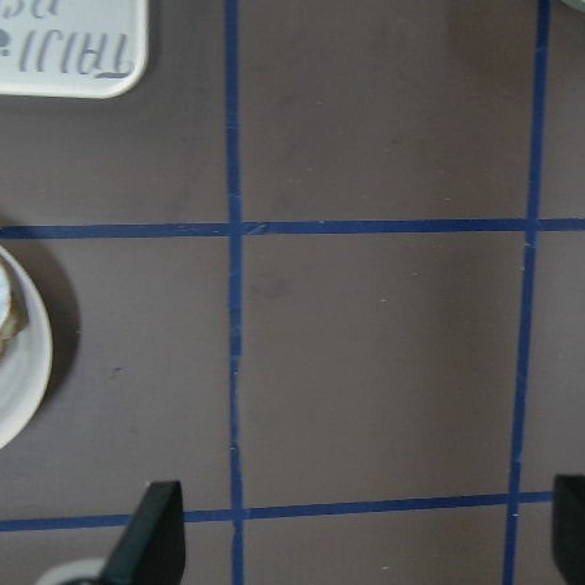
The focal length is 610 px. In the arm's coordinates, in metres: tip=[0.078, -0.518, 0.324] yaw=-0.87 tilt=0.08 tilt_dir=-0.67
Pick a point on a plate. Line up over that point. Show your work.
Plate: at (0, 408)
Going straight down, the gripper lands at: (302, 306)
Offset right in the picture ~ -0.235 m
Offset up in the picture ~ -0.068 m
Picture right, in the arm's axes = (cos(yaw), sin(yaw)) = (cos(-0.87), sin(-0.87)) = (0.645, -0.764)
Picture up, in the arm's axes = (-sin(yaw), cos(yaw)) = (0.764, 0.645)
Move = offset right * picture right + offset up * picture up = -0.235 * (0.645, -0.764) + (-0.068) * (0.764, 0.645) = (-0.204, 0.136) m
New position = tip + move = (0.078, -0.518) + (-0.204, 0.136) = (-0.126, -0.382) m
Length of the move = sqrt((-0.204)**2 + 0.136**2) = 0.245 m
Lined up to begin with (within 0.02 m)? 0.245 >= 0.02, so no
